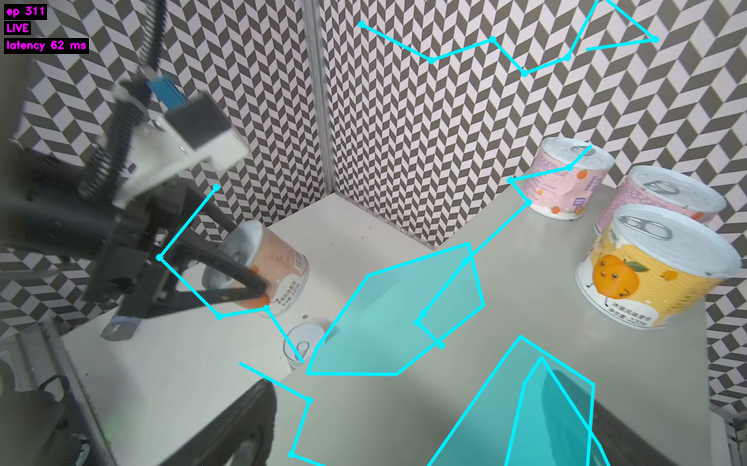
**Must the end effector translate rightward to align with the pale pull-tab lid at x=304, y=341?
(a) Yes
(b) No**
(b)

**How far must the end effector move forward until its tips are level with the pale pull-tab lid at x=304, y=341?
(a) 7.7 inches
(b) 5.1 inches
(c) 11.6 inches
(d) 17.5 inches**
(c)

